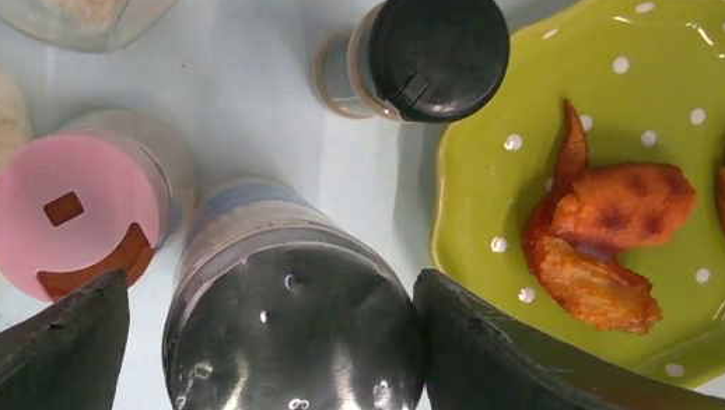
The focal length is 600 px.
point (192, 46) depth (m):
0.25
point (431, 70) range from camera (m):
0.17
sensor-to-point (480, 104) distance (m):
0.18
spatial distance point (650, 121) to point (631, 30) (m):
0.04
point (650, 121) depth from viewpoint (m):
0.30
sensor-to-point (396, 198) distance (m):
0.28
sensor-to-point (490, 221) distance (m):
0.29
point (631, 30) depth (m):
0.29
